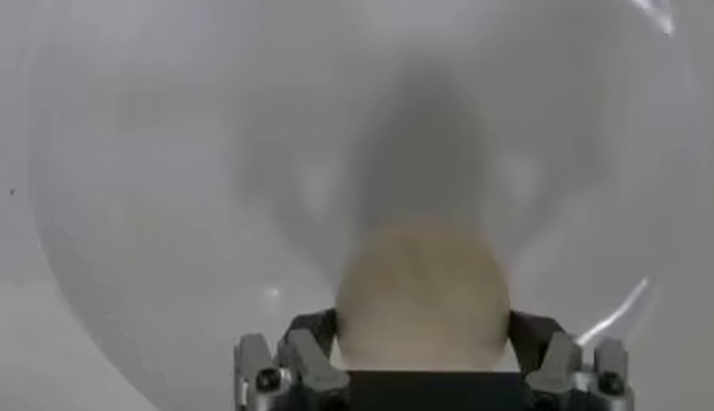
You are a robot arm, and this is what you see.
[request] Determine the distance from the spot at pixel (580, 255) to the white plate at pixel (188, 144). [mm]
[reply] 197
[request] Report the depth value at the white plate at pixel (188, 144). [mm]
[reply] 246
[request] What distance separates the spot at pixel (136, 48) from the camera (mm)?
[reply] 237
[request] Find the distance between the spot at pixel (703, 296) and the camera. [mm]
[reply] 259
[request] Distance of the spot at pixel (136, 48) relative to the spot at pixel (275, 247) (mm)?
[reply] 109
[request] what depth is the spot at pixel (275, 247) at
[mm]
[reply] 252
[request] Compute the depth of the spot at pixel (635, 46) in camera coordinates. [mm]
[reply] 236
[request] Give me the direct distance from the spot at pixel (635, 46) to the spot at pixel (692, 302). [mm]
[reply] 136
